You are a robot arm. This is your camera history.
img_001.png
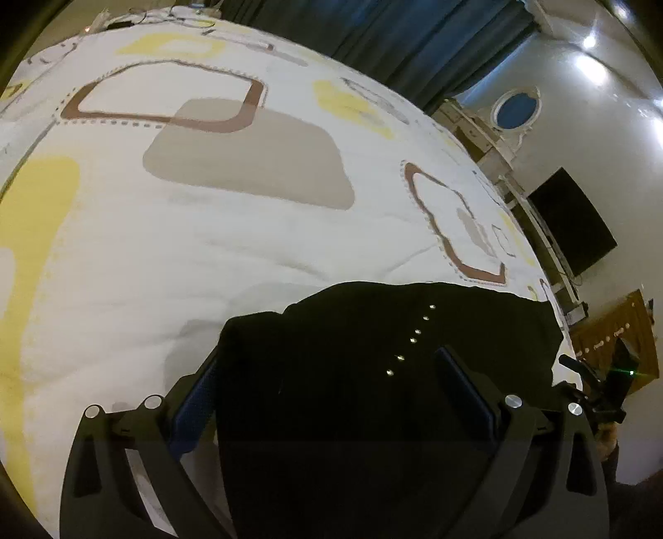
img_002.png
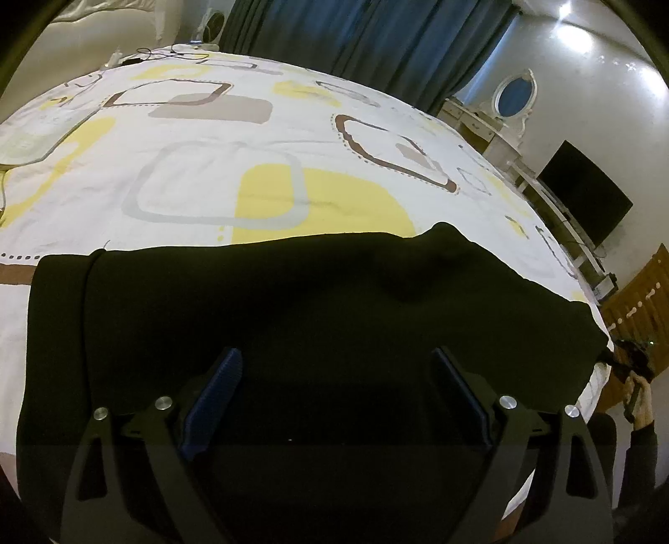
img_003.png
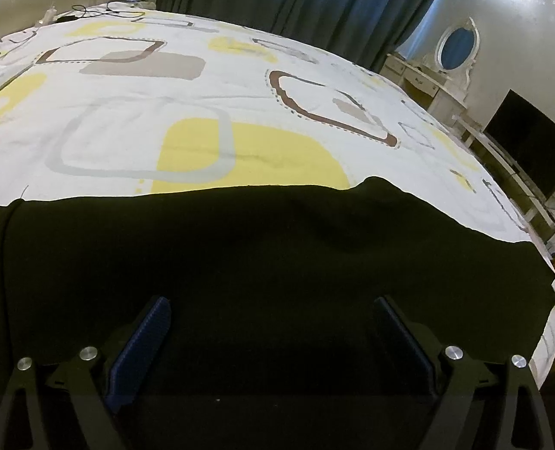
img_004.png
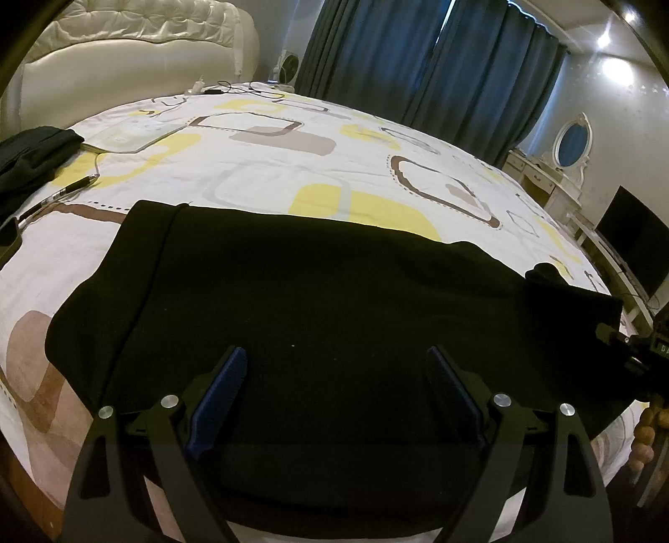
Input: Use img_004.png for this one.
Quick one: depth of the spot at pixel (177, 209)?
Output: 158 mm.
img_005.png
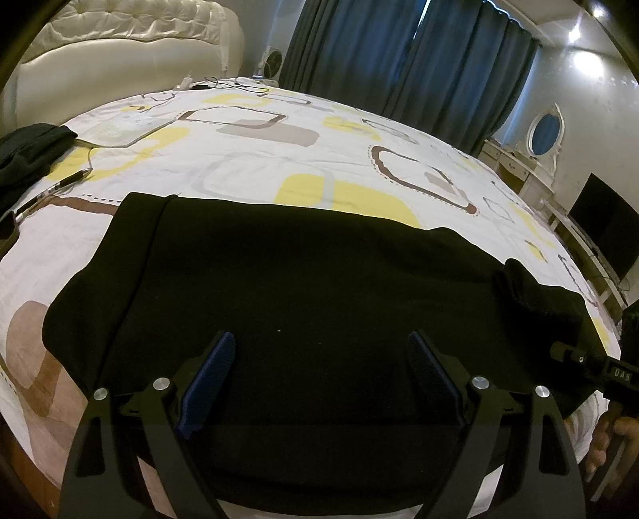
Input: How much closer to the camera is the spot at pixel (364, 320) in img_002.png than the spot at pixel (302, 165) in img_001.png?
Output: 73 mm.
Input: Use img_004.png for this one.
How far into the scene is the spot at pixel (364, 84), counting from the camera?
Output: 2243 mm.
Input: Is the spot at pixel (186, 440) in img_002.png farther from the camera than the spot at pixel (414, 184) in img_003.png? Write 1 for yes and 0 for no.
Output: 0
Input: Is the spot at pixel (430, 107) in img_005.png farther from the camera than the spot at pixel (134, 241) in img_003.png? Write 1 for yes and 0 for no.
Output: 1
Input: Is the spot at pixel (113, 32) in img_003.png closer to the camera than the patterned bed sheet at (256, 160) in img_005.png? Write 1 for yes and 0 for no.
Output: 0
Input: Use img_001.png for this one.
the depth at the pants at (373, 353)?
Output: 146 mm.
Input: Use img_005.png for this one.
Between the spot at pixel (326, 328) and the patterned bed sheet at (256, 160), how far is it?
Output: 273 mm.
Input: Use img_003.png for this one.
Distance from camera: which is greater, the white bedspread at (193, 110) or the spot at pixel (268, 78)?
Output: The spot at pixel (268, 78).
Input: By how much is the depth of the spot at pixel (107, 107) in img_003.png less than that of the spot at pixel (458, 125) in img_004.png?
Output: 2185 mm.
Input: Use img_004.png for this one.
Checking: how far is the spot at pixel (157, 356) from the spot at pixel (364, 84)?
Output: 3102 mm.
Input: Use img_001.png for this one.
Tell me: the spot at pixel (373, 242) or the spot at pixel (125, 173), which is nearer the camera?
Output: The spot at pixel (125, 173).
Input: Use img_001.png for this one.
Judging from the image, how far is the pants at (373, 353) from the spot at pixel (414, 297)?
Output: 69 mm.
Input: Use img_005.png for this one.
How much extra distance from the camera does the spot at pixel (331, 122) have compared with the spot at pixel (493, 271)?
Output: 414 mm.
